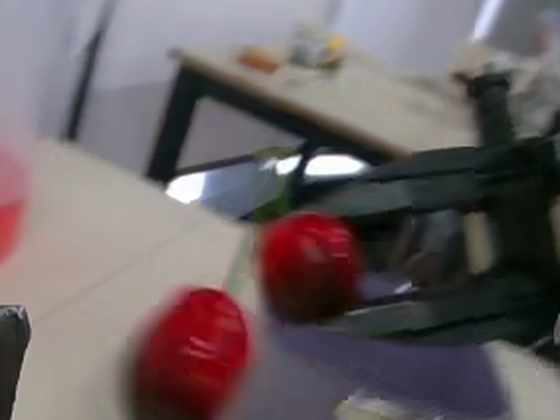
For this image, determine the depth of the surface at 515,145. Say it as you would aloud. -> twenty-four centimetres
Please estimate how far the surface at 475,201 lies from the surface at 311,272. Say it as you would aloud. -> eight centimetres
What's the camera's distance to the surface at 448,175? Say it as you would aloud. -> twenty-three centimetres
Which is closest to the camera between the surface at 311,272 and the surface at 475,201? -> the surface at 311,272
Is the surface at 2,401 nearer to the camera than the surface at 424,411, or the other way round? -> the surface at 2,401
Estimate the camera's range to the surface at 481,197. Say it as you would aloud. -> twenty-three centimetres
